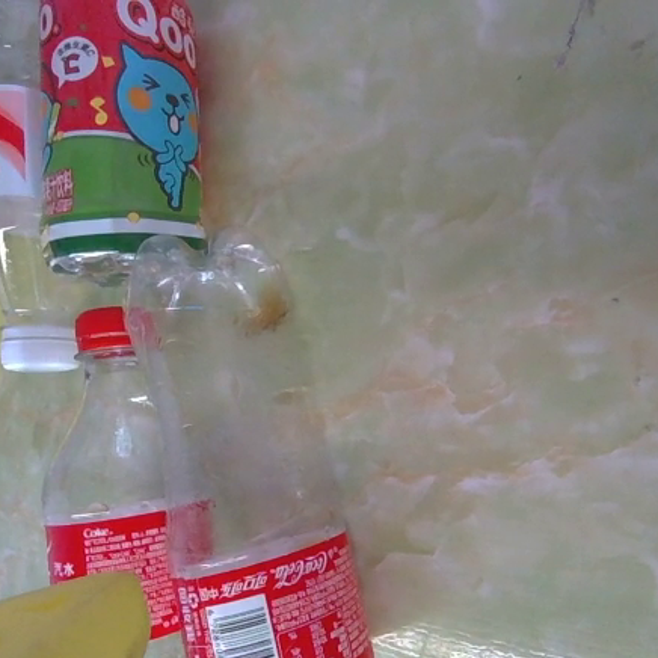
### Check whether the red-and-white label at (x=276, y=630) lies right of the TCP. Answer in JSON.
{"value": false}

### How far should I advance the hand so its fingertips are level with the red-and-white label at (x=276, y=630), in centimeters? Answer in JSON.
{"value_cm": 5.9}

